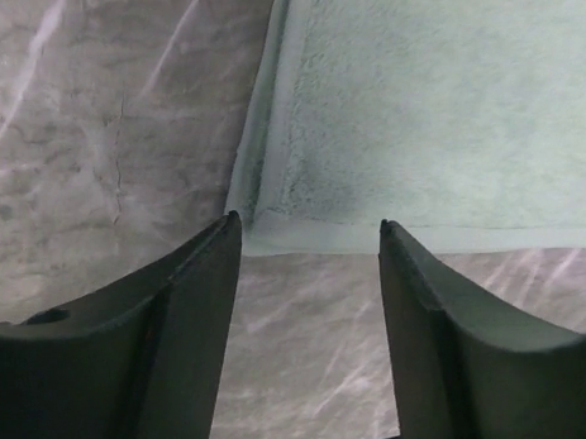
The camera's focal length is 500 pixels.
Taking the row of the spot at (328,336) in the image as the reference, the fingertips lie above it.
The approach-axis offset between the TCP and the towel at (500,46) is 8.7 cm.
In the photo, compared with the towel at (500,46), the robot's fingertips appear lower.
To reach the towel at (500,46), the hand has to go right.
